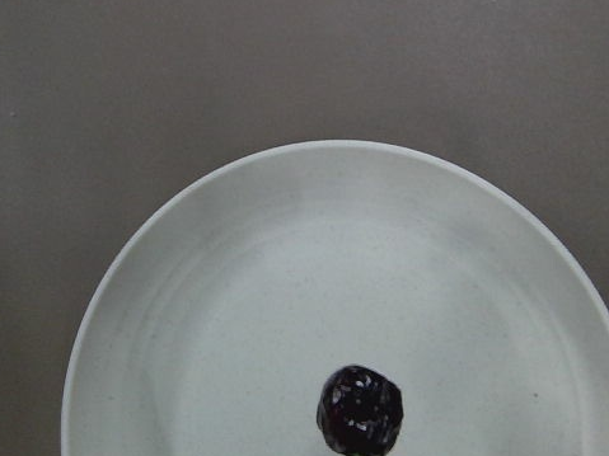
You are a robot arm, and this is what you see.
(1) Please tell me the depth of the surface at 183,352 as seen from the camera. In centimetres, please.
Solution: 23.3
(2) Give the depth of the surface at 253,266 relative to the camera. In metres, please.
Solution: 0.234
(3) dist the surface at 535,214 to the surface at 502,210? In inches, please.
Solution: 1.3
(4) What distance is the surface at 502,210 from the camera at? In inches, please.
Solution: 8.0
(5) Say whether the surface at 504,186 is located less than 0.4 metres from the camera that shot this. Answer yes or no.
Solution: Yes
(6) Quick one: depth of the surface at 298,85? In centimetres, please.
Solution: 25.3
